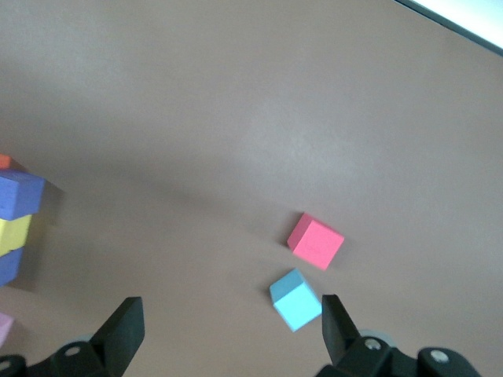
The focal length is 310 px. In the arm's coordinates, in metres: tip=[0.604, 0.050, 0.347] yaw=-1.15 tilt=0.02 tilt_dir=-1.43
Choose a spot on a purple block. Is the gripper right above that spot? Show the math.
Purple block: at (21, 188)
Going straight down, the gripper lands at: (241, 200)
Gap right in the image ≈ -0.325 m
Gap up in the image ≈ 0.031 m
Image right, in the arm's axes = (cos(yaw), sin(yaw)) = (cos(-1.15), sin(-1.15)) = (0.408, -0.913)
Image up, in the arm's axes = (-sin(yaw), cos(yaw)) = (0.913, 0.408)
Move = gap right × image right + gap up × image up = -0.325 × (0.408, -0.913) + 0.031 × (0.913, 0.408) = (-0.104, 0.309) m
Target = tip + move = (0.604, 0.050) + (-0.104, 0.309) = (0.500, 0.359) m
Distance to move = √((-0.104)² + 0.309²) = 0.326 m
Lined up (within 0.02 m)? 0.326 ≥ 0.02, so no
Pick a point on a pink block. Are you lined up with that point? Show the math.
Pink block: at (315, 243)
Going straight down, the gripper lands at: (241, 200)
Gap right in the image ≈ 0.112 m
Gap up in the image ≈ -0.059 m
Image right, in the arm's axes = (cos(yaw), sin(yaw)) = (cos(-1.15), sin(-1.15)) = (0.408, -0.913)
Image up, in the arm's axes = (-sin(yaw), cos(yaw)) = (0.913, 0.408)
Move = gap right × image right + gap up × image up = 0.112 × (0.408, -0.913) + (-0.059) × (0.913, 0.408) = (-0.008, -0.126) m
Target = tip + move = (0.604, 0.050) + (-0.008, -0.126) = (0.596, -0.076) m
Distance to move = √((-0.008)² + (-0.126)²) = 0.126 m
Lined up (within 0.02 m)? 0.126 ≥ 0.02, so no
